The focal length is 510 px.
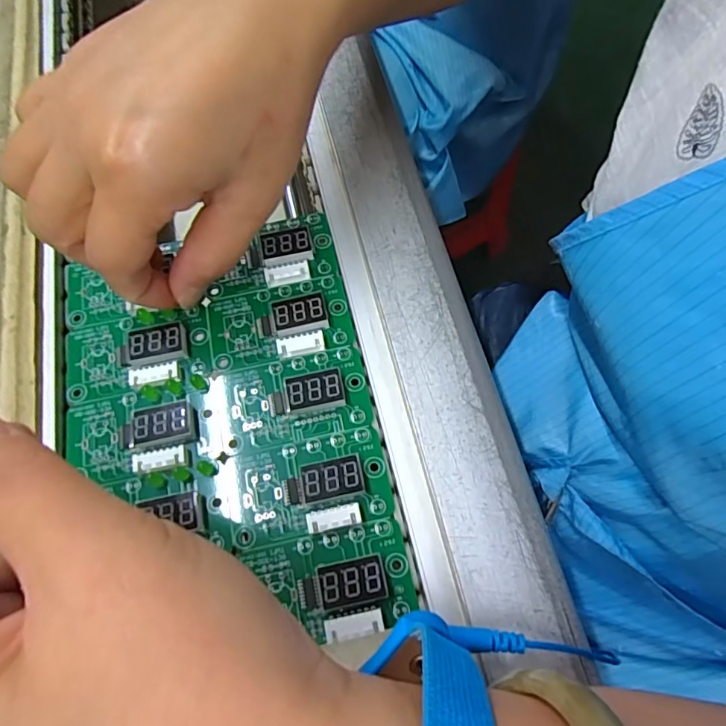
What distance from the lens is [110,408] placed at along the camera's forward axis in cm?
21.5

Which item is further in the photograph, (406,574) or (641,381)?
(641,381)

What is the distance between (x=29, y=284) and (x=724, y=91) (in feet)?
0.941

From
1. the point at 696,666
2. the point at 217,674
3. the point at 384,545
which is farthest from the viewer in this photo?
the point at 696,666

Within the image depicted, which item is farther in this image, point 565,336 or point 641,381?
point 565,336

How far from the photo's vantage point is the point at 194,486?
0.661 ft

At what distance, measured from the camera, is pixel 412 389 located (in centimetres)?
20.2

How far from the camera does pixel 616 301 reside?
21.2 centimetres

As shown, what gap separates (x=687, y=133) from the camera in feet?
0.621

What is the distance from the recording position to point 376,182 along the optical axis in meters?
0.243

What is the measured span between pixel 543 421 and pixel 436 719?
242 millimetres

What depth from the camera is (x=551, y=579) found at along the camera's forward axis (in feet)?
0.575

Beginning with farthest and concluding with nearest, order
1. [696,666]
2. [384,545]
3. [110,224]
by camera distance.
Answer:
[696,666] → [384,545] → [110,224]

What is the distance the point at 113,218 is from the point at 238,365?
3.07 inches

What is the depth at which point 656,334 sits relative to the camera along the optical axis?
0.198 metres

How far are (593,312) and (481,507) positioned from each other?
0.105 metres

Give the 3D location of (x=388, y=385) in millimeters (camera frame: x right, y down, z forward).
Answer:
(11, 9, 209)

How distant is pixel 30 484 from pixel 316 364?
12.6 cm

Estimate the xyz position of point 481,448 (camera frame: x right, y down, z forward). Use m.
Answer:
(0.045, 0.032, 0.192)

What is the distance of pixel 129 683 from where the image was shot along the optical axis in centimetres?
8.7

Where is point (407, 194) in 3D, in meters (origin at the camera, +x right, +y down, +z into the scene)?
(0.021, -0.079, 0.239)

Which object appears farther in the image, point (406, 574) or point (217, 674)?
point (406, 574)

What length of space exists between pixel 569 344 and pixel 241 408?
0.700ft
